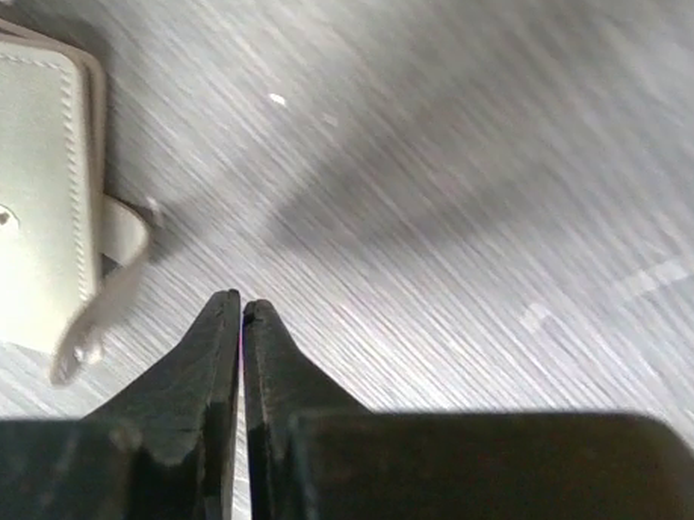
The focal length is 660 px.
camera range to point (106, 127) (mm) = 147
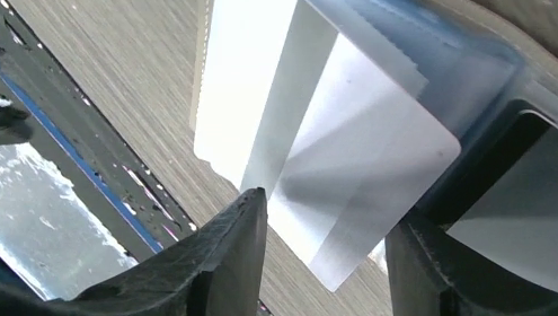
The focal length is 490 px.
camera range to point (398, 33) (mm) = 102
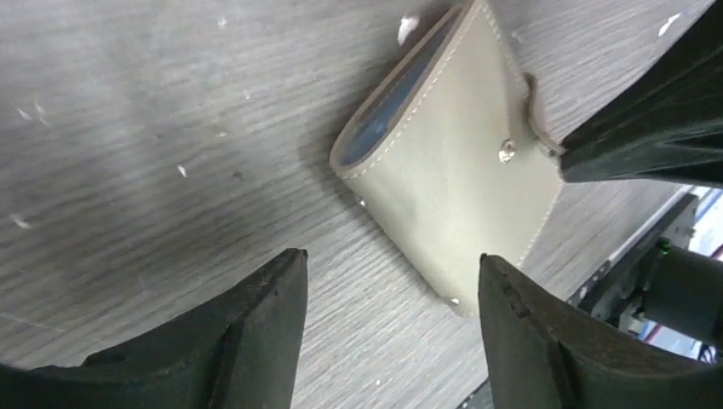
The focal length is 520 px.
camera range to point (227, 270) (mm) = 148
